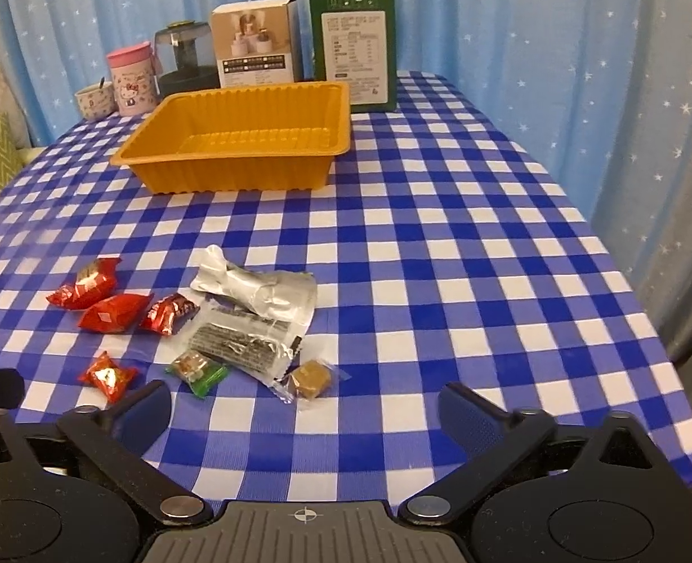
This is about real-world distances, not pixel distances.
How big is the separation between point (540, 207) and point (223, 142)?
42.9 centimetres

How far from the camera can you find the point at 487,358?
29.5cm

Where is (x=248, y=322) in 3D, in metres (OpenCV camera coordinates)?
(-0.070, 0.029, 0.297)

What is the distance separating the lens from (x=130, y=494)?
0.054 metres

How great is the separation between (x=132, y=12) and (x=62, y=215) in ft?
2.559

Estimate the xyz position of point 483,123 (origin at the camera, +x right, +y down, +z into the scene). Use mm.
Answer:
(216, -241, 595)

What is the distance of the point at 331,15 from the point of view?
0.527 metres

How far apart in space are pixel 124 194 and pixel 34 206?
0.528ft

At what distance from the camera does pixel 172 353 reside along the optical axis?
0.301m

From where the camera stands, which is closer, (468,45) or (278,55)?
(278,55)

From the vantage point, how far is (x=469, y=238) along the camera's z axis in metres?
0.398

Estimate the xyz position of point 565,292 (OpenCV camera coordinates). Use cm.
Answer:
(19.5, 0.9, 33.9)

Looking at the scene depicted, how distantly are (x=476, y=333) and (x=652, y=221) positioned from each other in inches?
37.28

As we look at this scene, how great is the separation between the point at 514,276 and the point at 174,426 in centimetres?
30.0

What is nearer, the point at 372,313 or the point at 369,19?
the point at 372,313

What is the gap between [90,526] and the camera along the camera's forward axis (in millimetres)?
44

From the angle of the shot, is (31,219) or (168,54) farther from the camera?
(168,54)

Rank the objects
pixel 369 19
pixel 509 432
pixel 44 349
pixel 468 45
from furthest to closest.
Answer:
pixel 468 45, pixel 369 19, pixel 44 349, pixel 509 432

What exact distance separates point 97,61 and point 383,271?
3.775 ft

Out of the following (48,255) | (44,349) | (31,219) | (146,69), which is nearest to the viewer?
(44,349)

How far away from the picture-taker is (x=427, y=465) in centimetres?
23.5

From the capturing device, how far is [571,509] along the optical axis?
0.053m

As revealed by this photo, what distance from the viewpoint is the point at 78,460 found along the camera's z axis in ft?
0.214
